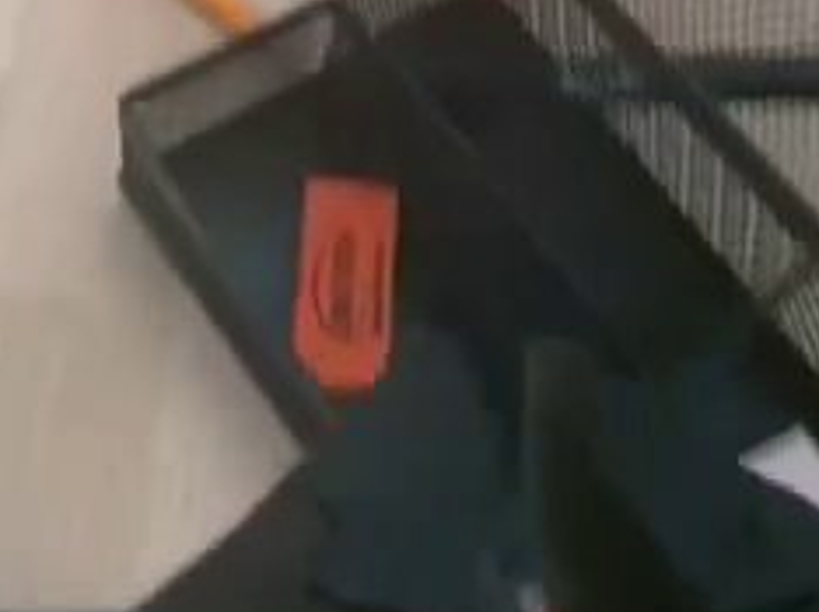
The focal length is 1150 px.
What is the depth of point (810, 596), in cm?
6.2
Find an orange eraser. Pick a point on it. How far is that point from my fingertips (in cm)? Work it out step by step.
Where the fingertips would meet: pixel (481, 421), depth ≈ 10.9 cm
Orange eraser: pixel (348, 246), depth ≈ 24.3 cm
Ahead = object depth − fingertip depth = 24.3 − 10.9 = 13.4 cm
Right of the fingertips ≈ -1.5 cm
Down from the fingertips ≈ -1.4 cm
Distance = √(ahead² + right² + down²) = √(13.4² + (-1.5)² + (-1.4)²) = 13.6 cm
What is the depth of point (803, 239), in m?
0.160
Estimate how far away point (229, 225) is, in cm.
24.4
